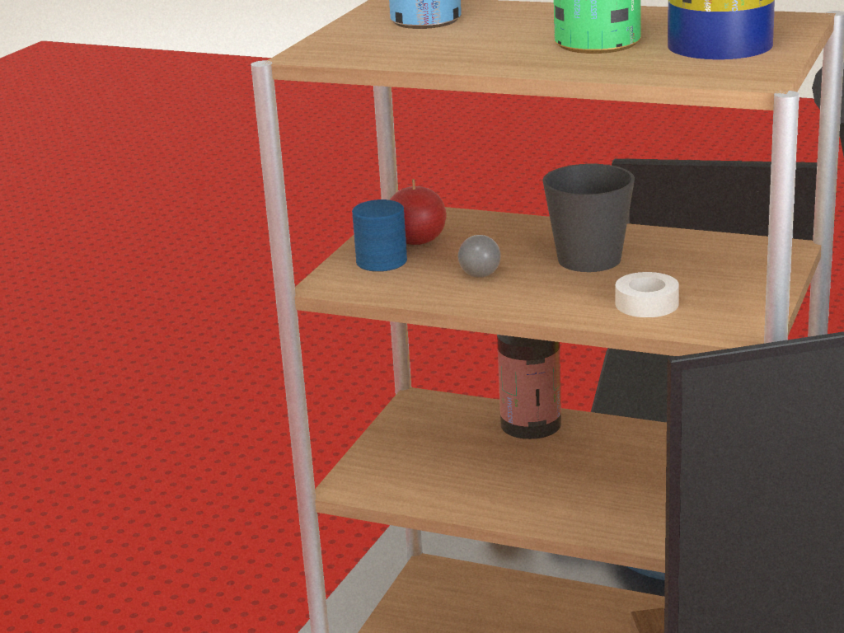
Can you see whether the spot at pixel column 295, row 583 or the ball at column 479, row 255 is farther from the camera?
spot at pixel column 295, row 583
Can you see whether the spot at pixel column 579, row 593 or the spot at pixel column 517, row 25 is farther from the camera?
spot at pixel column 579, row 593
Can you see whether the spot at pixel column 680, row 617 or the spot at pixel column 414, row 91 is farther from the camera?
spot at pixel column 414, row 91
